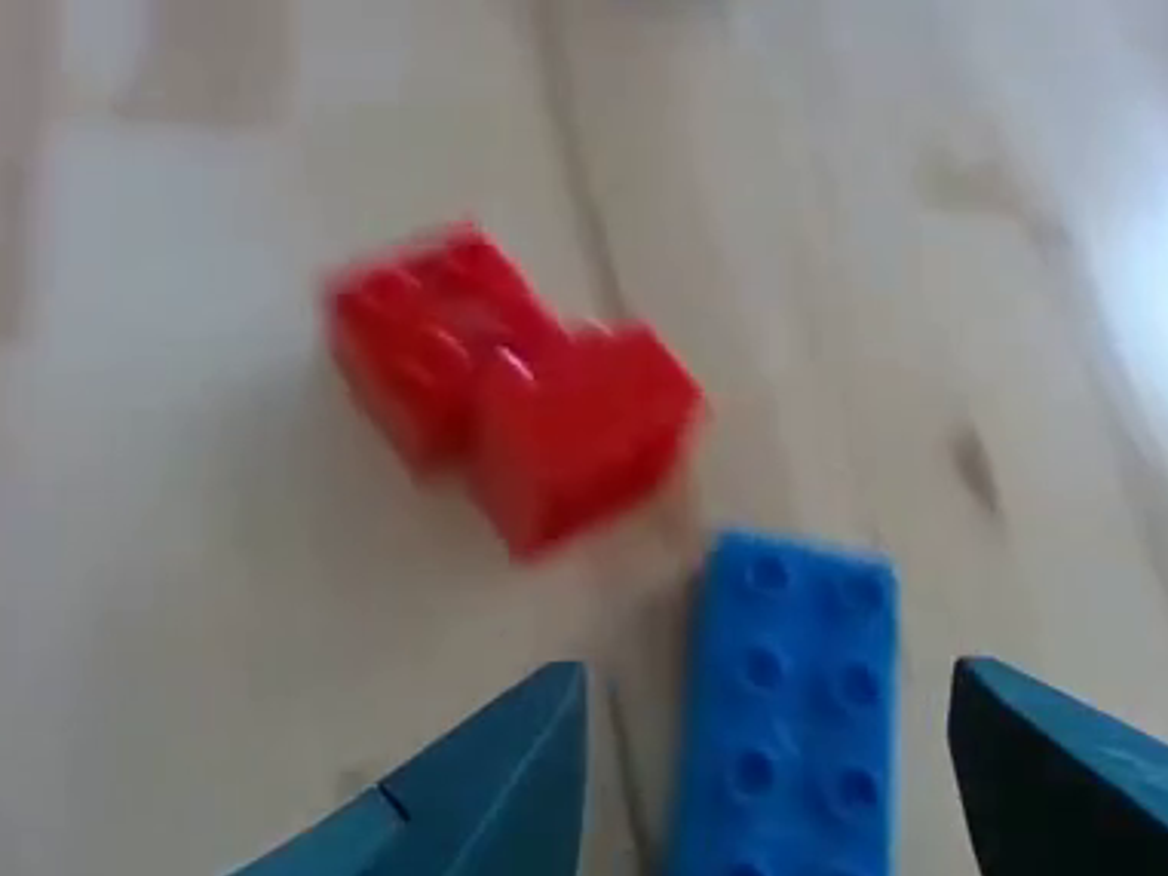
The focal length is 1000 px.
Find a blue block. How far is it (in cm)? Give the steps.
Position in the image: (777, 859)
Edges: (684, 736), (891, 757)
Span in pixels = √((891 - 684)² + (757 - 736)²) = 208 px
Real span ≈ 3.2 cm
Distance from the camera = focal length × real span / span in pixels = 1000 × 3.2 / 208 = 15.4 cm
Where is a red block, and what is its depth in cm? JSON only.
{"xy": [587, 418], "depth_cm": 15.4}
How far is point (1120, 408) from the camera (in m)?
0.221
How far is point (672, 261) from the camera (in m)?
0.206
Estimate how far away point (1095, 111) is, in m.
0.260
